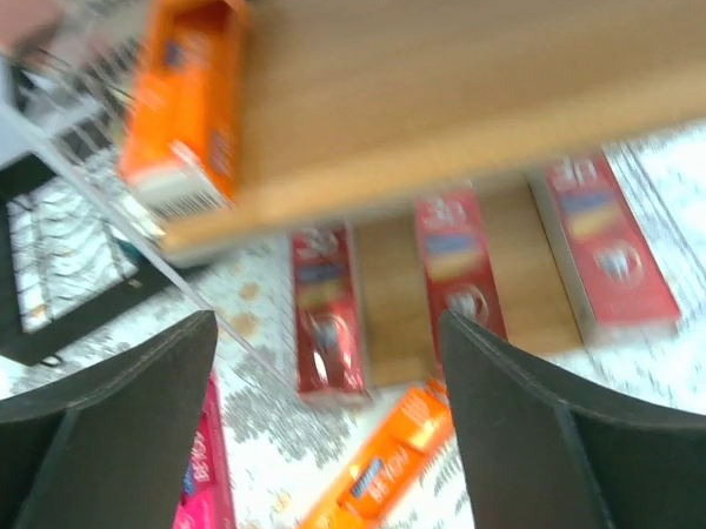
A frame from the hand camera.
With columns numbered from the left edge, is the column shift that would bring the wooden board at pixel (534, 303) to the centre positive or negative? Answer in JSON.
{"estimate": "negative"}
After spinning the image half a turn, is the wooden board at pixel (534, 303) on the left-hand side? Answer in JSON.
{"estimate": "yes"}
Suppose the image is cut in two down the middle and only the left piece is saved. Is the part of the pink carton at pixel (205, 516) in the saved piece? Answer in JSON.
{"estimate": "yes"}
